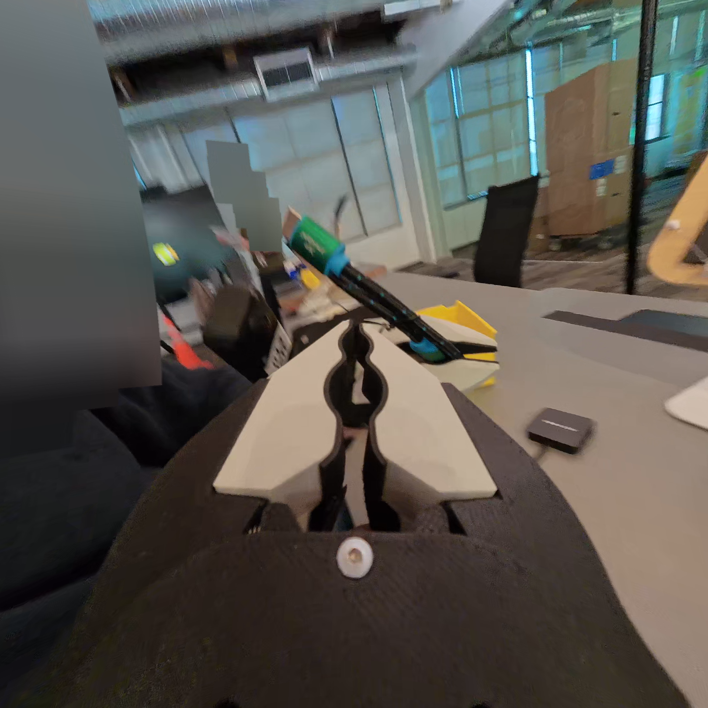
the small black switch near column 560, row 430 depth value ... 0.38 m.
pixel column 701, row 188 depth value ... 0.35 m.
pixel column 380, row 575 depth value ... 0.05 m.
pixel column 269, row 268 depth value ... 3.12 m.
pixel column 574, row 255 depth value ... 3.32 m.
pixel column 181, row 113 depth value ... 3.52 m.
